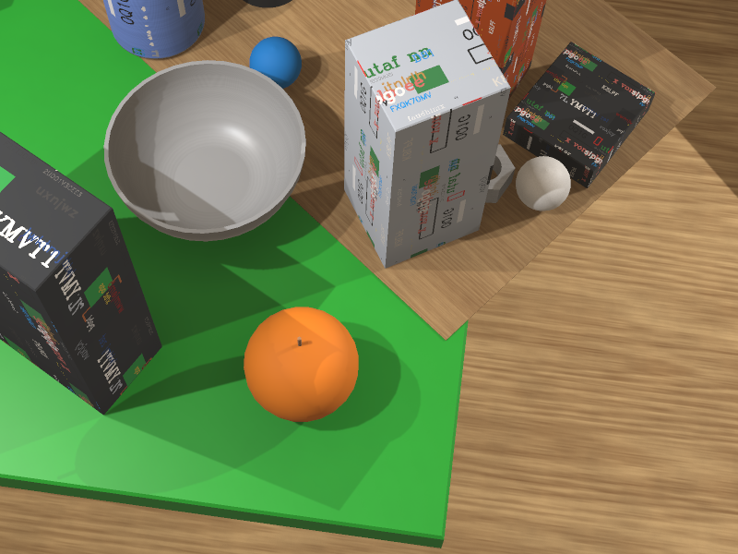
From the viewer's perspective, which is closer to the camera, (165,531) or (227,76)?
(227,76)

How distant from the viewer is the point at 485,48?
2.401ft

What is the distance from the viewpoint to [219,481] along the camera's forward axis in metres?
0.81

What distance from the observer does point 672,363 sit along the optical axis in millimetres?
1674

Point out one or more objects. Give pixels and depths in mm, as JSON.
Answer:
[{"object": "box", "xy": [578, 113], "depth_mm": 904}, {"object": "bowl", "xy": [205, 150], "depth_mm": 909}]

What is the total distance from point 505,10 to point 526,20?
2.02 inches

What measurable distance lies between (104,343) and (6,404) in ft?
0.38

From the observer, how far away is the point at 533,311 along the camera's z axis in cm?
170.3

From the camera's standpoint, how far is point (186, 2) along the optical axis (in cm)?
90.3

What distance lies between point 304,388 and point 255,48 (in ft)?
0.94

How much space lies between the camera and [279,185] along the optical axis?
88.1 centimetres

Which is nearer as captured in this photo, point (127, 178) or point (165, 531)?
point (127, 178)

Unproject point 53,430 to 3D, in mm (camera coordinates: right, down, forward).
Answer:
(-213, 104, 819)

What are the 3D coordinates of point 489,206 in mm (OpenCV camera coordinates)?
(89, -52, 898)

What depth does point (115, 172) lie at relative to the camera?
33.74 inches

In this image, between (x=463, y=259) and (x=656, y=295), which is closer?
(x=463, y=259)

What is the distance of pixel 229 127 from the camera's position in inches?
35.89

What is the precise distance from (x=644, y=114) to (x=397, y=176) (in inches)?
10.48
